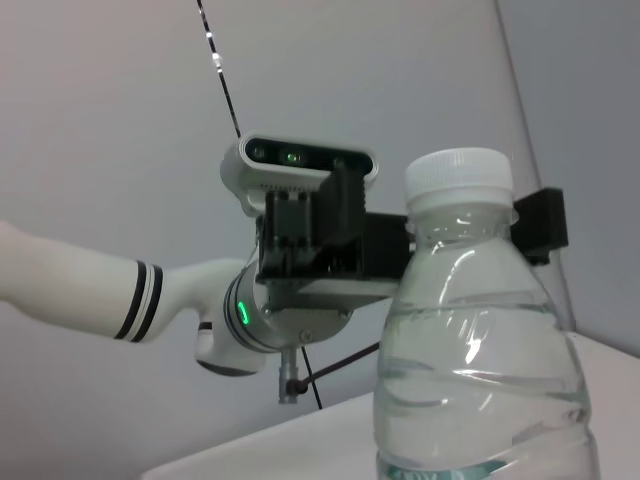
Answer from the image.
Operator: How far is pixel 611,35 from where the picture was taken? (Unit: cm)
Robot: 61cm
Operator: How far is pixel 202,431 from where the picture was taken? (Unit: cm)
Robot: 79cm
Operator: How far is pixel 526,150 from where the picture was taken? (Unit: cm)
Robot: 81cm
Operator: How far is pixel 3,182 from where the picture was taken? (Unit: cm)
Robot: 70cm
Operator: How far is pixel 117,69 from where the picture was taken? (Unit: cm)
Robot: 72cm
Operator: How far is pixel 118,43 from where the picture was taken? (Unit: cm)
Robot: 72cm
